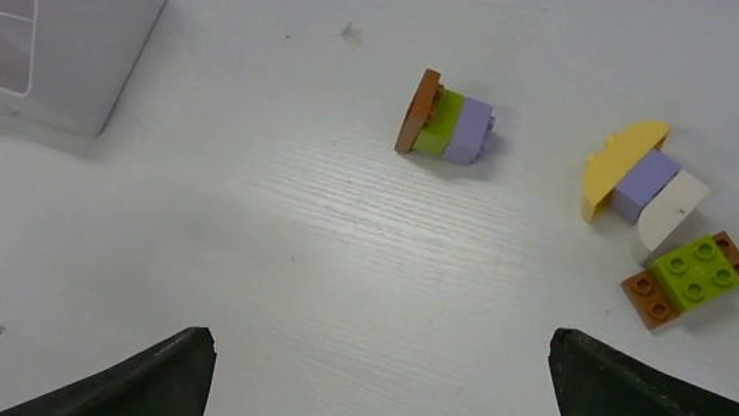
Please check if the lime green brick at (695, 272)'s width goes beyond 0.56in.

yes

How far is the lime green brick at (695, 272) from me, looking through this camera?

294mm

